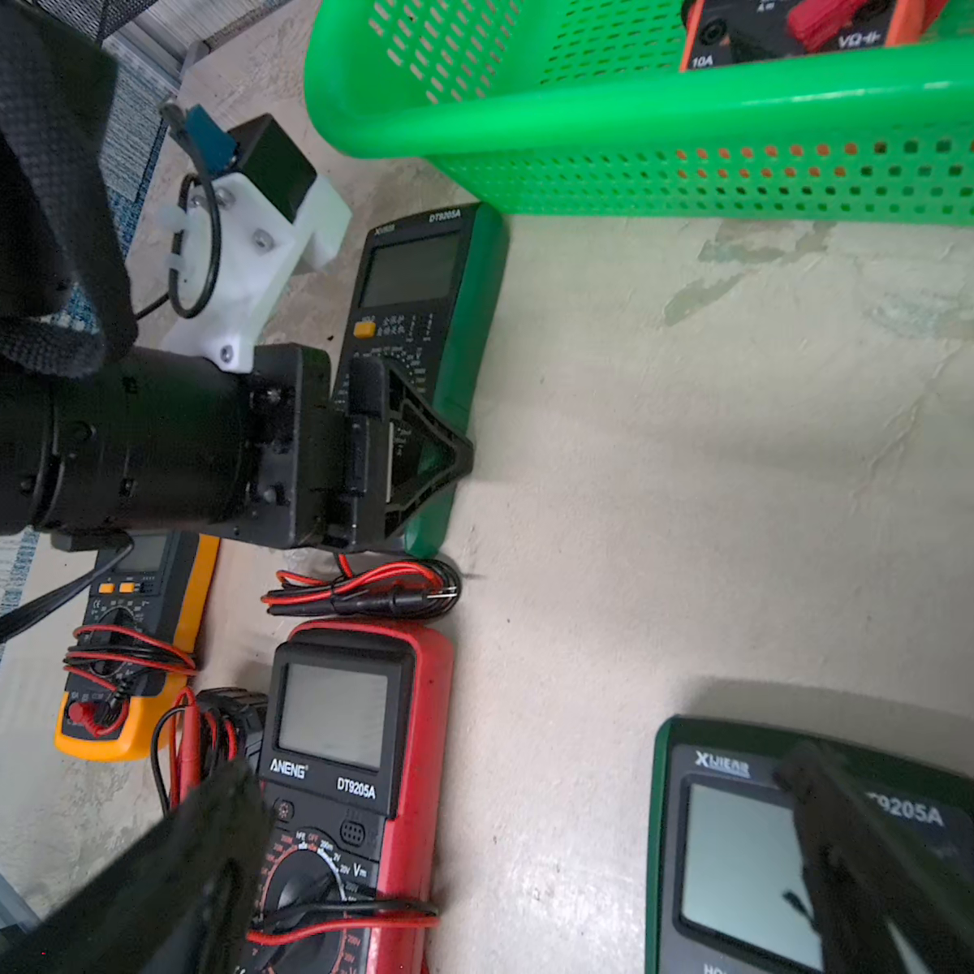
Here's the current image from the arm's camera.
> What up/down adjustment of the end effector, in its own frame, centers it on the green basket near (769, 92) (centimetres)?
up by 10.7
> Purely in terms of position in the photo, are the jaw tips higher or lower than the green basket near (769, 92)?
Lower
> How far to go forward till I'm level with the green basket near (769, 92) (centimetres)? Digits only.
9.3
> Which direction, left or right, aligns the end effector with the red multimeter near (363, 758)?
left
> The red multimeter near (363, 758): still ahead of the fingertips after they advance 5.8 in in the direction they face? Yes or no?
No
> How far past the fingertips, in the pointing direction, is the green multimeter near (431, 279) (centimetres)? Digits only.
23.2
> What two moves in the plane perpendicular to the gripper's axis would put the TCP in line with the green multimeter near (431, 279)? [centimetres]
left by 5.0, then up by 4.9
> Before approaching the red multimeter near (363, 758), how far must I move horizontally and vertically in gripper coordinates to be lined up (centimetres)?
left by 6.7, then down by 10.6
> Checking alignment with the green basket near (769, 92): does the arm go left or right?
right
